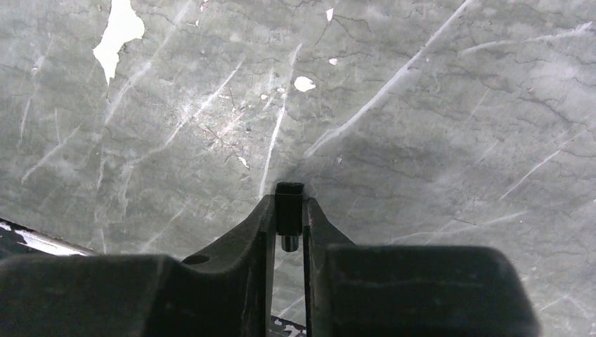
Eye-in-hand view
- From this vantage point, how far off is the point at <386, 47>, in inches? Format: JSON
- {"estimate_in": 5}
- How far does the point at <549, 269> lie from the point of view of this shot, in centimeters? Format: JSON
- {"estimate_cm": 15}
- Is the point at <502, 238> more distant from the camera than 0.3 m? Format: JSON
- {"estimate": false}
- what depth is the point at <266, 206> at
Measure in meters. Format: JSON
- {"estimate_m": 0.13}
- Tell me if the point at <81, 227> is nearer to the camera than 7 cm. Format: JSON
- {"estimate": false}
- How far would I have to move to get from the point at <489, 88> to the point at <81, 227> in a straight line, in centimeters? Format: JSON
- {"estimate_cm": 22}
